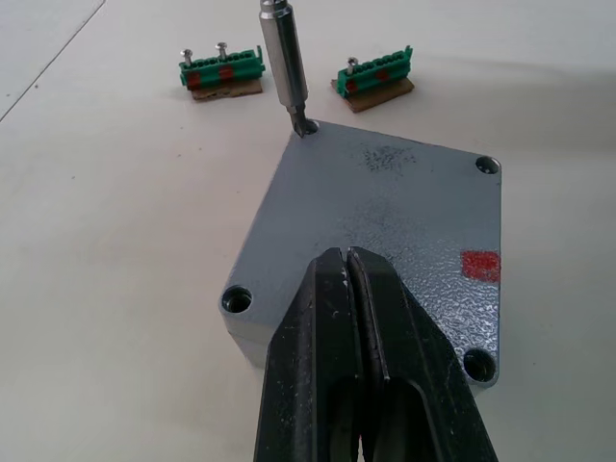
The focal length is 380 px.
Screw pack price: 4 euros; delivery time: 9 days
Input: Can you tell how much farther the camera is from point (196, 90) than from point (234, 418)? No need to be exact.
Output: 9 centimetres
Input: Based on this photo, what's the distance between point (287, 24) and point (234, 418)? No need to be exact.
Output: 13 centimetres
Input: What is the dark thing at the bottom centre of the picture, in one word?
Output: Gripper
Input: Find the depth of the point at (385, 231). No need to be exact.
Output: 11 centimetres
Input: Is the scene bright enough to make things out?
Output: Yes, it's brightly lit
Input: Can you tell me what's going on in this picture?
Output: A dark gripper is in front of a grey metal block with holes in its corners, with a metal tool tip at one hole and two green holders behind it on a pale surface.
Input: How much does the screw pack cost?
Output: 4 euros
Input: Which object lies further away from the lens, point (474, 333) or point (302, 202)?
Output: Point (302, 202)
